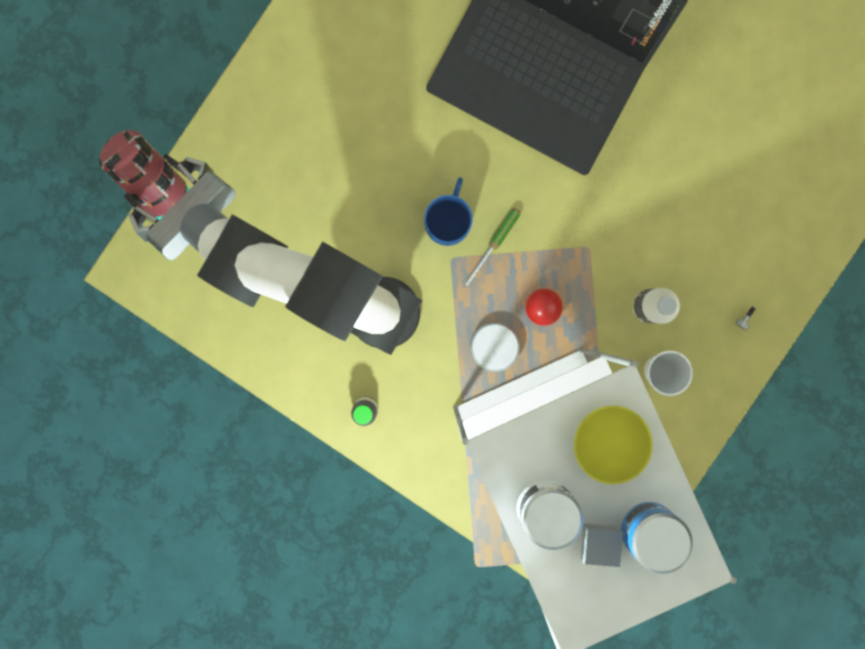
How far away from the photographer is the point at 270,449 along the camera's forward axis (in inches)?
129.91

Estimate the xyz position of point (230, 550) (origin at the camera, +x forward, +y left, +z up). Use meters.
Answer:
(3.302, 0.473, -0.528)

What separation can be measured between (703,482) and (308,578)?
95.0 cm

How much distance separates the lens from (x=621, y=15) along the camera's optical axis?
2366 mm

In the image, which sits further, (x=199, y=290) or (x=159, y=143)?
(x=159, y=143)

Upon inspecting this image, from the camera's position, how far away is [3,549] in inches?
129.91

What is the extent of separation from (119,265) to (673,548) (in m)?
1.184

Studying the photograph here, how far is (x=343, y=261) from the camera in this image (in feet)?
6.150

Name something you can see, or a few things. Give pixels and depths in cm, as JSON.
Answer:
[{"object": "bottle", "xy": [365, 411], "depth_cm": 233.4}, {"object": "can", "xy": [657, 537], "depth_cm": 171.8}]

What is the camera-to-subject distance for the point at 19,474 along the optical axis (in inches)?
129.84

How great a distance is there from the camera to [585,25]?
242.7 centimetres

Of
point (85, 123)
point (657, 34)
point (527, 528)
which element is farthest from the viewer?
point (85, 123)

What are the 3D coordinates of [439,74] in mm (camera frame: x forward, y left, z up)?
(2451, -12, 434)

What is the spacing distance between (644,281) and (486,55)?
48.0cm

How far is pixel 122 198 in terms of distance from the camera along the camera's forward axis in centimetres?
329.2

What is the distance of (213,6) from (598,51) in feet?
3.889

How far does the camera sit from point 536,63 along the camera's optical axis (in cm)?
245.0

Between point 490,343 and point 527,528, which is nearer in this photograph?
point 527,528
